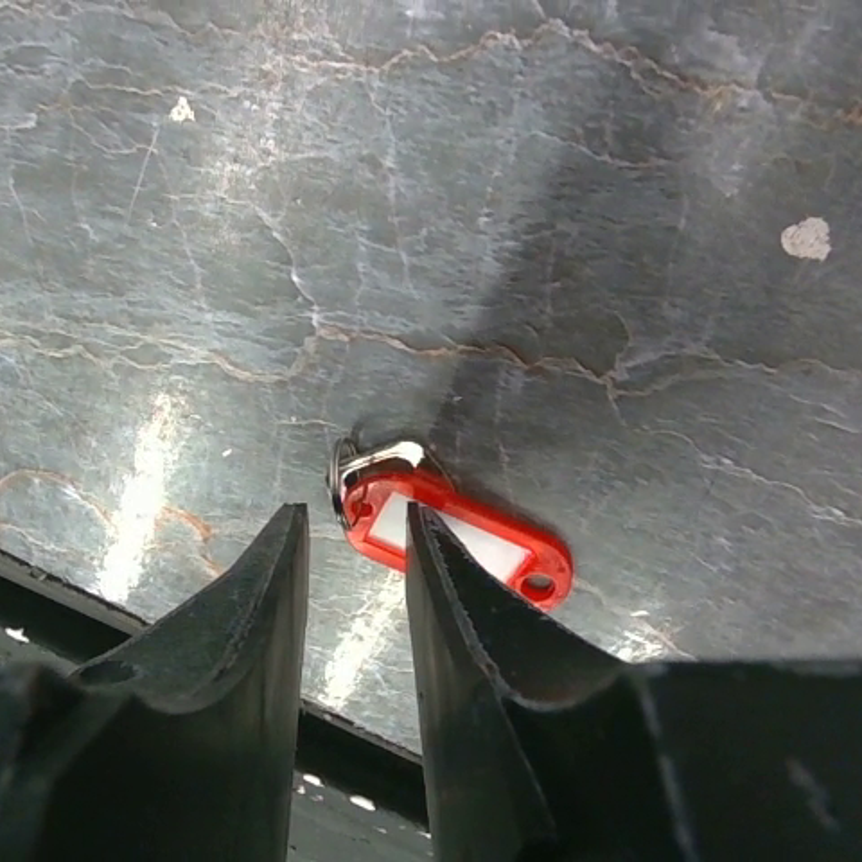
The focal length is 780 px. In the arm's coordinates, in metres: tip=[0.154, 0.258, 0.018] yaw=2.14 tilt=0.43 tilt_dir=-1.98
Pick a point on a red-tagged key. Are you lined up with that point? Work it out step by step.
Red-tagged key: at (383, 476)
Going straight down, the gripper lands at: (364, 504)
Gap right in the image ≈ 0.004 m
Gap up in the image ≈ 0.007 m
Image right, in the arm's axes = (cos(yaw), sin(yaw)) = (cos(2.14), sin(2.14)) = (-0.539, 0.842)
Image up, in the arm's axes = (-sin(yaw), cos(yaw)) = (-0.842, -0.539)
Move = gap right × image right + gap up × image up = 0.004 × (-0.539, 0.842) + 0.007 × (-0.842, -0.539) = (-0.008, 0.000) m
Target = tip + move = (0.154, 0.258) + (-0.008, 0.000) = (0.146, 0.258) m
Distance to move = √((-0.008)² + 0.000²) = 0.008 m
Lined up (within 0.02 m)? 0.008 < 0.02, so yes
